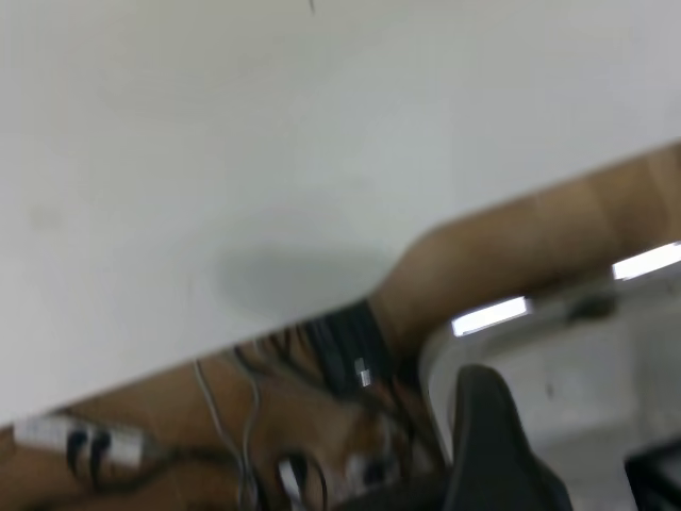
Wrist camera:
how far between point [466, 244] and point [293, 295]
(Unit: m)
0.110
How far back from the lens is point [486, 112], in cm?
37.5
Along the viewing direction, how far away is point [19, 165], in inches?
14.4
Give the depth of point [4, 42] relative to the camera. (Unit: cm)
36.0
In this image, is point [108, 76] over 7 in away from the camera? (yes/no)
yes
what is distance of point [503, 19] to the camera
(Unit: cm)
37.2
